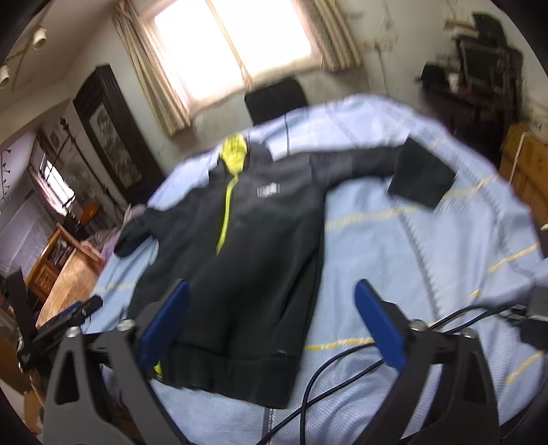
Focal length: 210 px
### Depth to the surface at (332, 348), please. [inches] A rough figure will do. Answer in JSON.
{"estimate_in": 6}

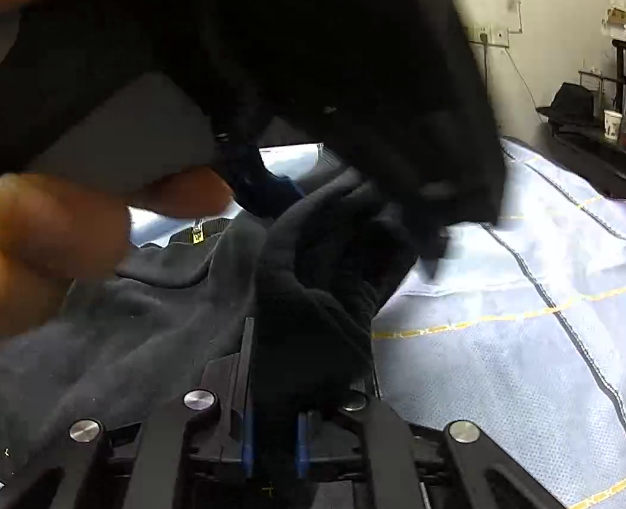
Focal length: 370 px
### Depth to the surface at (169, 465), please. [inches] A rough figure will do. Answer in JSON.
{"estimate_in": 2}

